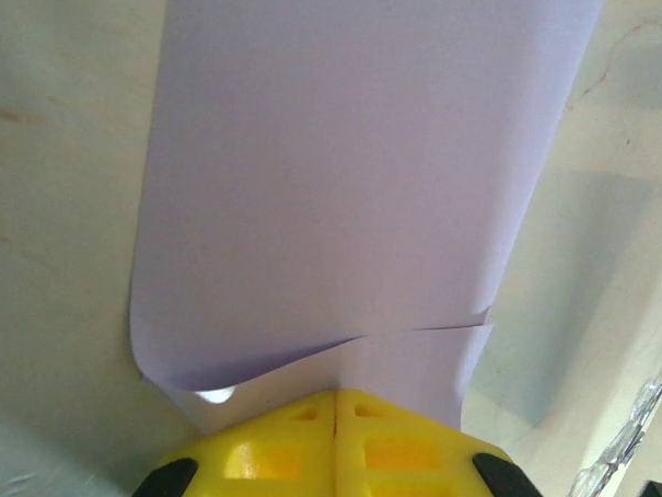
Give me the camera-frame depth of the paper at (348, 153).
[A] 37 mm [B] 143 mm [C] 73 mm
[C] 73 mm
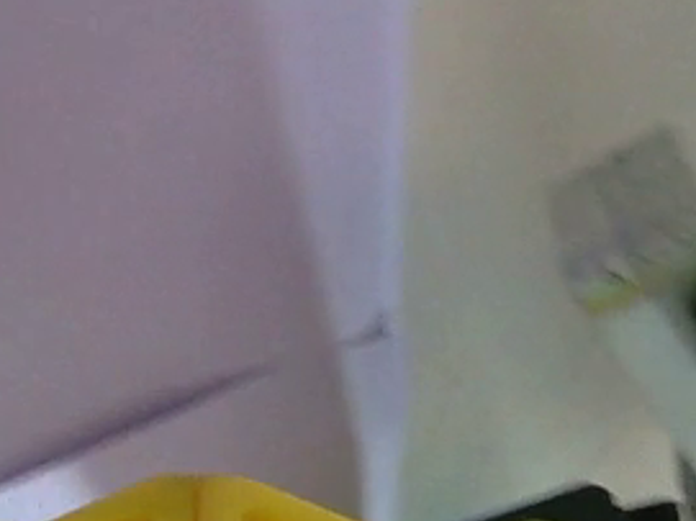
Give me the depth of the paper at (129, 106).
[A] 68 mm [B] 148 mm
[B] 148 mm
